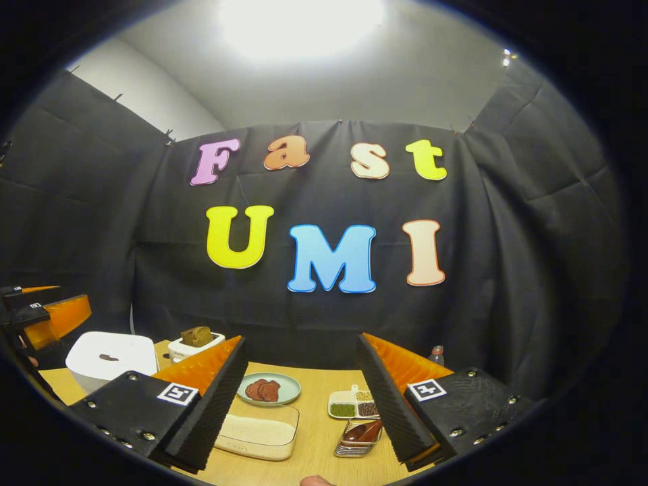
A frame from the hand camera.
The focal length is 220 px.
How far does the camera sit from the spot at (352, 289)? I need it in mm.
843 mm
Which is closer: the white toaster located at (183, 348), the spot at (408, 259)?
The white toaster located at (183, 348)
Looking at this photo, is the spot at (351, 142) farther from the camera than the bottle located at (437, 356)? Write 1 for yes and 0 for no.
1
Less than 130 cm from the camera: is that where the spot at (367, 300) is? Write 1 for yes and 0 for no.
1
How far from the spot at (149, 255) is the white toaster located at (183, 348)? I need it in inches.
26.2 in
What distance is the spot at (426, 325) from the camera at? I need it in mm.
783 mm
